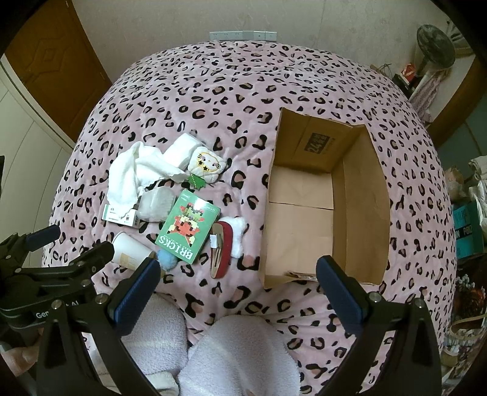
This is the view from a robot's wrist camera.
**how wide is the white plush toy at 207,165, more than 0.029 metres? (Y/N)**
Y

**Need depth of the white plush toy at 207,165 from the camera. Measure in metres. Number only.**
0.369

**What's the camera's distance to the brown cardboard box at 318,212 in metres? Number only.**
0.358

